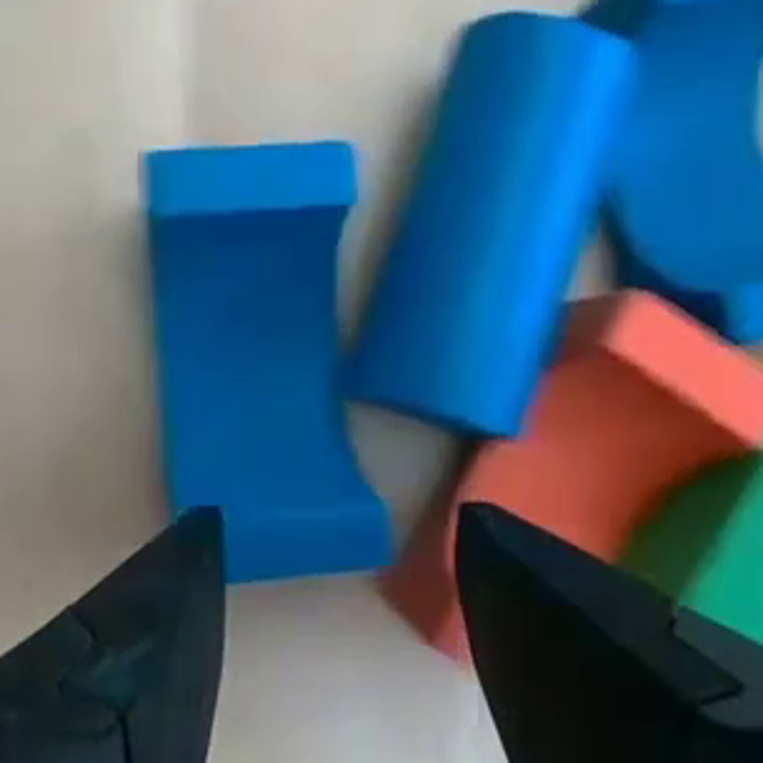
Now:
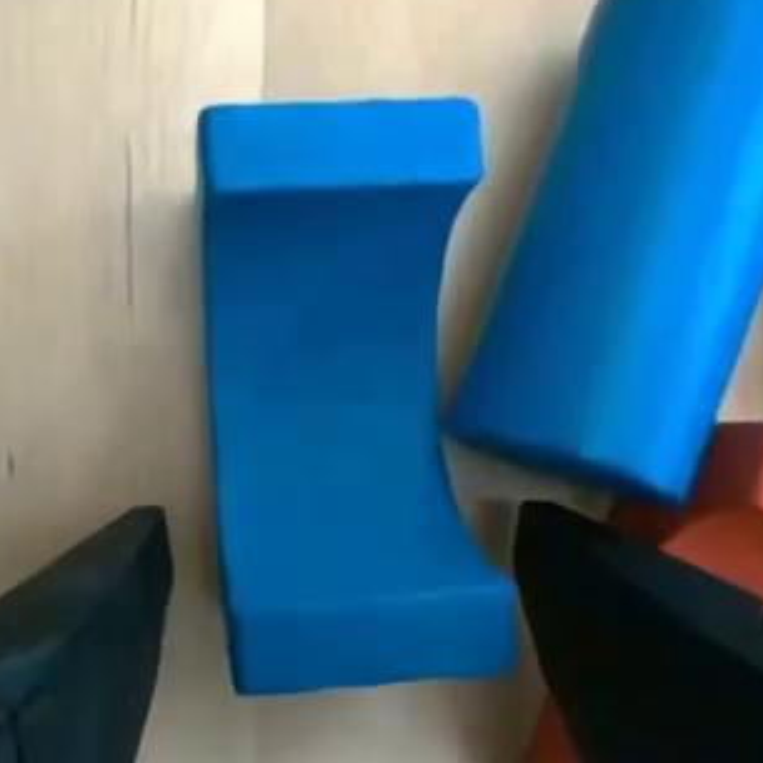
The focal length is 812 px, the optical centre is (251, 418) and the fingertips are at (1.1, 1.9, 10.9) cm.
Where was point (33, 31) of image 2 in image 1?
[1, 45]
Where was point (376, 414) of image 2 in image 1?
[288, 378]
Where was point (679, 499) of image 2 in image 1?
[512, 432]
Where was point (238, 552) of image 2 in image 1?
[186, 483]
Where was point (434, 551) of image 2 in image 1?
[335, 480]
